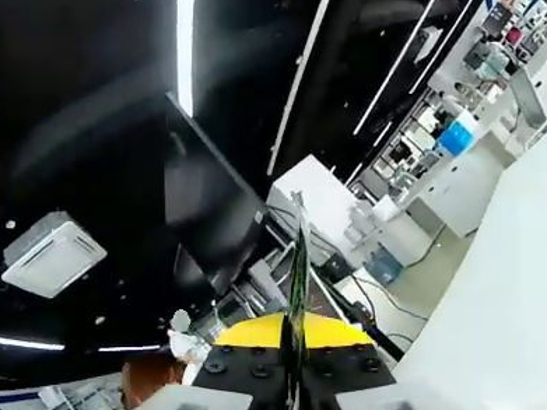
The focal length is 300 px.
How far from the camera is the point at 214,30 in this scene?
2039mm

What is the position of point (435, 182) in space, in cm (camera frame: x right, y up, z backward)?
(162.7, 20.6, -264.4)

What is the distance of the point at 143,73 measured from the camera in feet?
5.989

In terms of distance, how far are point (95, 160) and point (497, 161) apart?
3.515 metres

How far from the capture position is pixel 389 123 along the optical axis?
17.733 ft

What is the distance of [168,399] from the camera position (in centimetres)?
5.6

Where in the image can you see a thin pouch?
(295, 267)

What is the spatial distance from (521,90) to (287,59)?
2.276 m

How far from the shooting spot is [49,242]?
194.4cm

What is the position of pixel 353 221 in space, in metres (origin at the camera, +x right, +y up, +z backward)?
(1.112, -0.244, -4.032)

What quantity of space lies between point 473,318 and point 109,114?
7.633 feet

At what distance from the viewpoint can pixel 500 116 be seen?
1.824 meters

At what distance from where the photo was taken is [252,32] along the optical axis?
2290 millimetres

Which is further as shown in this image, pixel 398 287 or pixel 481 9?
pixel 481 9

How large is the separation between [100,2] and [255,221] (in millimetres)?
1740

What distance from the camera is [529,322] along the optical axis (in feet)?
0.926

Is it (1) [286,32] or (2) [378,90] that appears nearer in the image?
(1) [286,32]

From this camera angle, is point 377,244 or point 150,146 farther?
point 377,244
